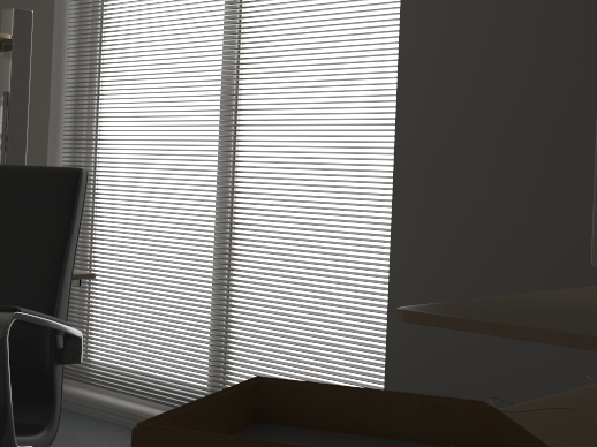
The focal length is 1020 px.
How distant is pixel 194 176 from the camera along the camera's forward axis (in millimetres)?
4325

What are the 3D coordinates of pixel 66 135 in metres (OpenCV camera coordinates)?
(-1.06, -0.41, 4.74)

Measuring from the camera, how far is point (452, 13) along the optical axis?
320cm

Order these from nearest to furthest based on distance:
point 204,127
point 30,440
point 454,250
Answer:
point 30,440, point 454,250, point 204,127

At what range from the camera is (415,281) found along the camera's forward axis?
3.31m

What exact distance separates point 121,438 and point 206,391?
1.26 ft

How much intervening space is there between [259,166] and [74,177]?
165 cm

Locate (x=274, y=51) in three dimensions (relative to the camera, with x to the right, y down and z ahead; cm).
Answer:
(-9, -65, 383)

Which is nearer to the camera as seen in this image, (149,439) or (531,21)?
(149,439)

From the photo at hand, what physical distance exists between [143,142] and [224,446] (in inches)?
153

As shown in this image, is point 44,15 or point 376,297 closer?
point 376,297

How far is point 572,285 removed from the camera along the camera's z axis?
2925 millimetres

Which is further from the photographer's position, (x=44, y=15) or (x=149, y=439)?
(x=44, y=15)

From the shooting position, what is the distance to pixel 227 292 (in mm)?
4176

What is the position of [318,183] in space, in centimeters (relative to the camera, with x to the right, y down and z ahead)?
(8, -15, 384)

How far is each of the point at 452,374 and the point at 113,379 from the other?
1.83 meters

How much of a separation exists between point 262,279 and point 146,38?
1.34m

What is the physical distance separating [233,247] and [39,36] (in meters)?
1.49

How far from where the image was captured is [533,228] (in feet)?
9.88

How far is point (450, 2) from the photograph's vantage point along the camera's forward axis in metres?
3.21

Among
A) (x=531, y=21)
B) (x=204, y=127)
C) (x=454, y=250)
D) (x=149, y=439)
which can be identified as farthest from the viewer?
(x=204, y=127)

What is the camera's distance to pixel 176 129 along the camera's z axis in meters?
4.40

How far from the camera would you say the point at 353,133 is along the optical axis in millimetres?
3728
